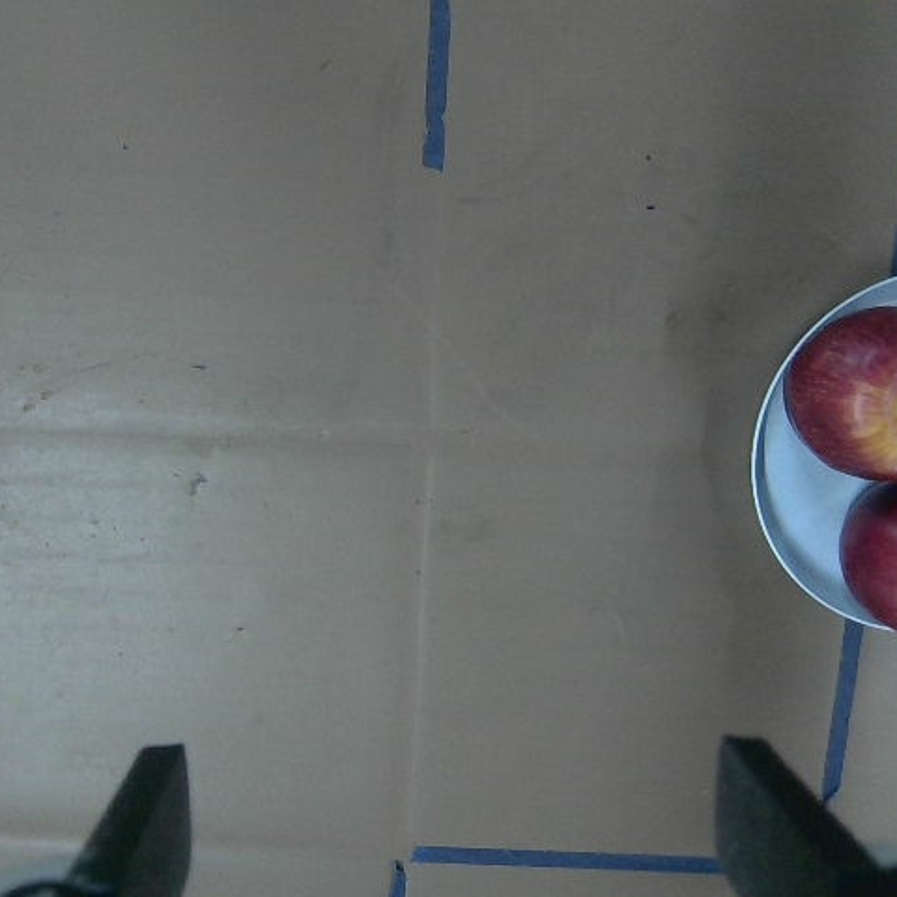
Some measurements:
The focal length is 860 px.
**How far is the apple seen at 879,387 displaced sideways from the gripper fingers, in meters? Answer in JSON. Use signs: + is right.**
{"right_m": 0.202}

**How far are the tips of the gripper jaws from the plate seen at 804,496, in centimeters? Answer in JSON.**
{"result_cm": 35.4}

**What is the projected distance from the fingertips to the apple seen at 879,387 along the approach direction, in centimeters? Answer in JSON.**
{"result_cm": 21.9}

